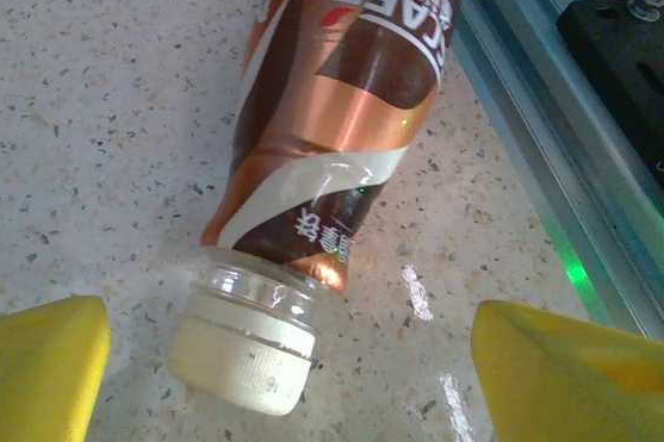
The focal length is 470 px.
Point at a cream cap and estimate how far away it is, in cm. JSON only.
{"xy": [247, 347], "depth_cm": 9.1}
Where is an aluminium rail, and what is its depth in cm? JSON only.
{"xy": [545, 109], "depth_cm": 18.8}
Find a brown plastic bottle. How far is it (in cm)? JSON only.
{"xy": [348, 97], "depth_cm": 10.6}
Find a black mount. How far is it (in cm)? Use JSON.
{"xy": [616, 49], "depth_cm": 18.3}
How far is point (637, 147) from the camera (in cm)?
17.0
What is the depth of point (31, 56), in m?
0.165
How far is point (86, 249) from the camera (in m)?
0.132
